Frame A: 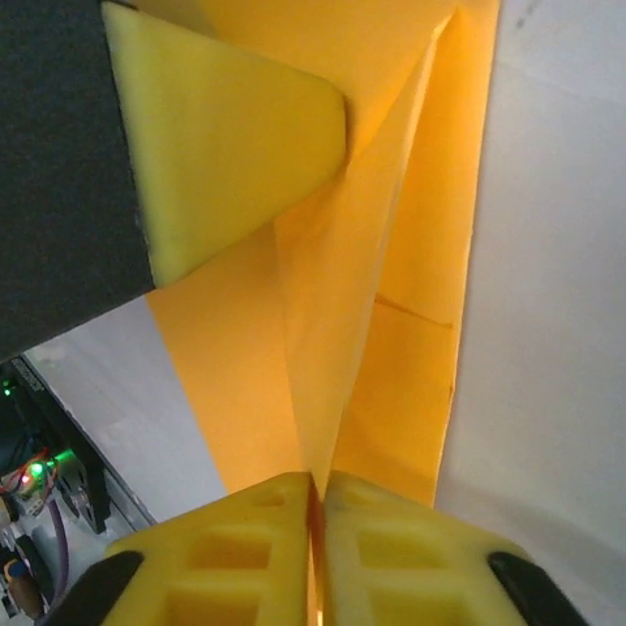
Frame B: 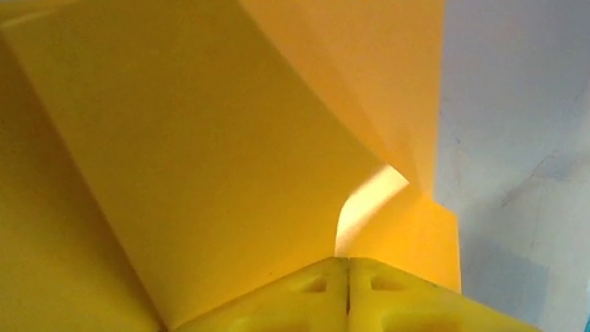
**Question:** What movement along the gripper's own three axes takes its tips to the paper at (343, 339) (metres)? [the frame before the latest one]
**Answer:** right 0.006 m, up 0.020 m, forward 0.023 m

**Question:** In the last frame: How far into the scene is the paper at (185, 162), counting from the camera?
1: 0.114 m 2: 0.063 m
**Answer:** 2: 0.063 m

